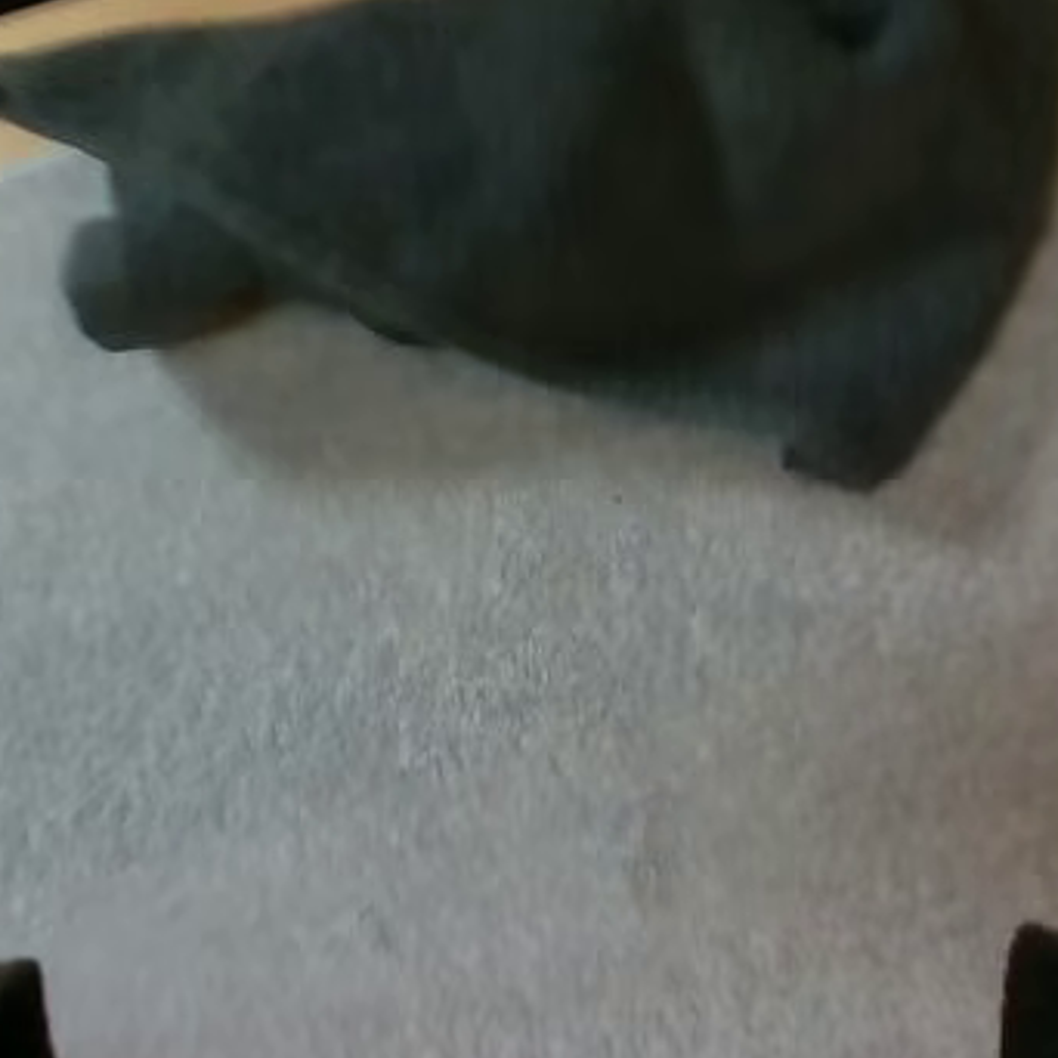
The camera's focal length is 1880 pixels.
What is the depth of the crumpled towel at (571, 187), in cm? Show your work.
True span ≈ 24.5 cm
Endpoints: (109, 187), (1056, 187)
Apparent span = 1056 − 109 = 947 px
Distance from the camera = focal length × true span / apparent span = 1880 × 24.5 / 947 = 48.6 cm
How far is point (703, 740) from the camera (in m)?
0.436
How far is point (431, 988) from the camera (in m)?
0.428
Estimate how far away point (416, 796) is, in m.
0.449
